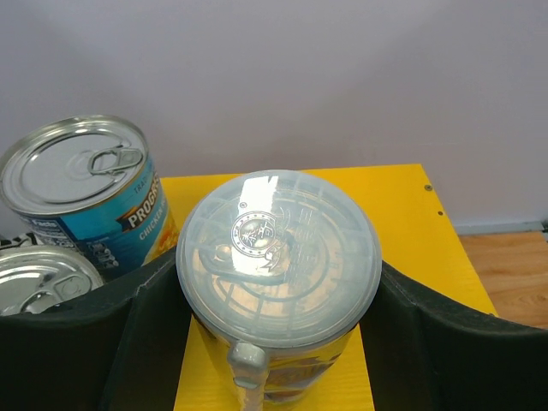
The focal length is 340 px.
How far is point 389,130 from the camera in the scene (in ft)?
1.743

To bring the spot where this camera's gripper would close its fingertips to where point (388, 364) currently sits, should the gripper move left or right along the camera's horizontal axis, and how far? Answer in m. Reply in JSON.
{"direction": "right", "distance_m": 0.031}

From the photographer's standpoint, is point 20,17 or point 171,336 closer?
point 171,336

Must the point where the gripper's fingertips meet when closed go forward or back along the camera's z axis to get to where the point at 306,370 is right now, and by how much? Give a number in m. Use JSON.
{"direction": "back", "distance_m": 0.034}

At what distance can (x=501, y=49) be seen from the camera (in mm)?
441

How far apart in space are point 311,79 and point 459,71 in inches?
8.21

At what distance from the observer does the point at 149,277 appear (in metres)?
0.096

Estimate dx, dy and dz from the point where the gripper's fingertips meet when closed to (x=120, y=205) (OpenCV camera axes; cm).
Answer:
(-9.0, -2.0, 4.1)

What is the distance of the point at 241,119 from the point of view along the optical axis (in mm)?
489

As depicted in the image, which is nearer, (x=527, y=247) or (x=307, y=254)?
(x=307, y=254)

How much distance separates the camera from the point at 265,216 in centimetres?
11.1

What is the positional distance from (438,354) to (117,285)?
0.262 feet

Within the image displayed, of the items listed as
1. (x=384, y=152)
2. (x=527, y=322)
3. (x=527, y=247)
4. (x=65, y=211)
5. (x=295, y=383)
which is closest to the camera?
(x=295, y=383)

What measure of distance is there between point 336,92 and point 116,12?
287 millimetres

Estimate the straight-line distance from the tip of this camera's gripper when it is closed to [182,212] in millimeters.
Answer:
186

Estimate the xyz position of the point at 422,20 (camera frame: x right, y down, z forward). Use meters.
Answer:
(0.175, -0.230, 0.405)

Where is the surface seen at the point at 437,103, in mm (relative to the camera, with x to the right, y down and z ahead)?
(238, -158, 499)

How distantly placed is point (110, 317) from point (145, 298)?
1.7 cm

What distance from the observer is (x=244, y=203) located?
11.4cm

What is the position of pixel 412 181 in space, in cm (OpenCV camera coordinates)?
(13.8, -2.9, 34.7)

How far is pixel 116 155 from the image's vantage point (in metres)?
0.205

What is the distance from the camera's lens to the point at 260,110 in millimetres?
482

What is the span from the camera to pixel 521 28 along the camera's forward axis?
422 mm

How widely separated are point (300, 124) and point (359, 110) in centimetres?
9.0

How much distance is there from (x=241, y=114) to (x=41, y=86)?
25.6 centimetres

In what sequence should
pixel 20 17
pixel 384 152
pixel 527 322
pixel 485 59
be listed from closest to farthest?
pixel 20 17, pixel 485 59, pixel 384 152, pixel 527 322

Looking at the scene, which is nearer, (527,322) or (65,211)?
(65,211)
